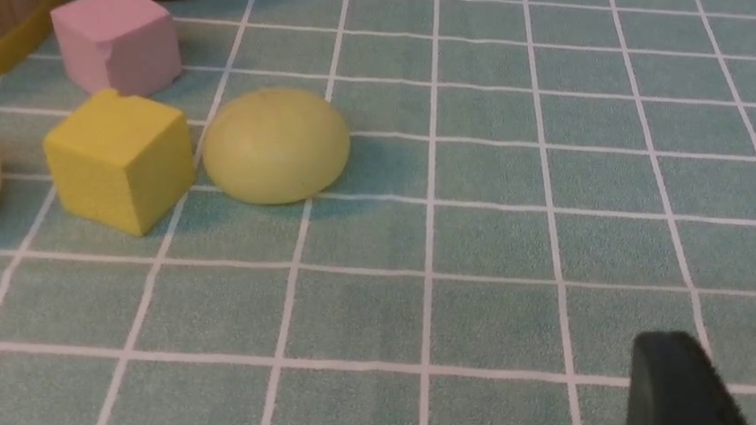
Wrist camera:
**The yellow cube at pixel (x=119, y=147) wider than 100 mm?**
no

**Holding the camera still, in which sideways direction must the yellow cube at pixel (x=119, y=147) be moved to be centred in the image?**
right

